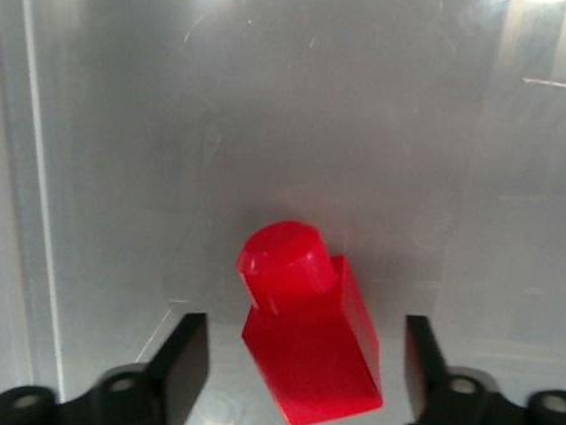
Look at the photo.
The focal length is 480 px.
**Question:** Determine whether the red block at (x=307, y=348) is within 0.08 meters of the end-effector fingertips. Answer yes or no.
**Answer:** yes

